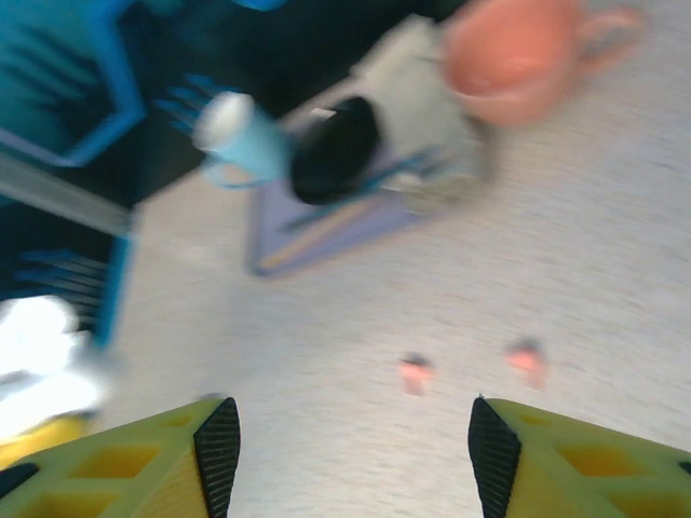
To face the orange mug at [518, 55] head-on, the hand should translate 15.9 cm to the right and 7.3 cm up.
The off-center distance of the charging case at [38, 345] from the gripper centerline is 12.4 cm to the left.
To be level with the charging case at [38, 345], the gripper must still advance 6.6 cm.
Ignoring sideways offset, the orange mug at [518, 55] is ahead of the fingertips along the tool axis by 37.4 cm.
